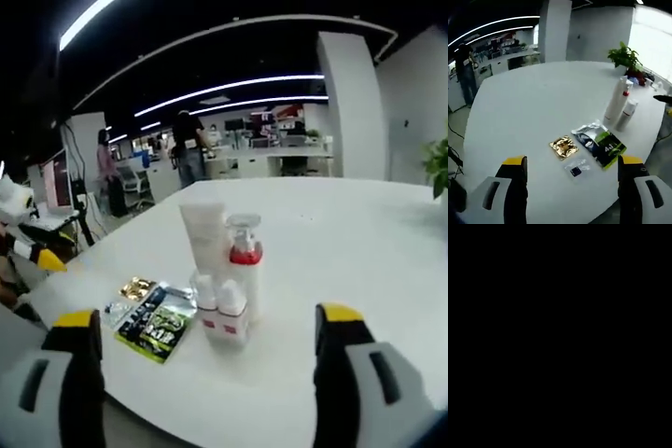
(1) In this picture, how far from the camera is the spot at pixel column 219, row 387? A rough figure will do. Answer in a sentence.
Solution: The distance between the camera and the spot at pixel column 219, row 387 comes out to 0.2 metres.
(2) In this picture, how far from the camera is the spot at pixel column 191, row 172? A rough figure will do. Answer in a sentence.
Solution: The distance between the camera and the spot at pixel column 191, row 172 comes out to 2.4 metres.
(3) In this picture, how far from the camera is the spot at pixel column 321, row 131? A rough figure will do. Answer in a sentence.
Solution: The distance between the camera and the spot at pixel column 321, row 131 comes out to 4.3 metres.
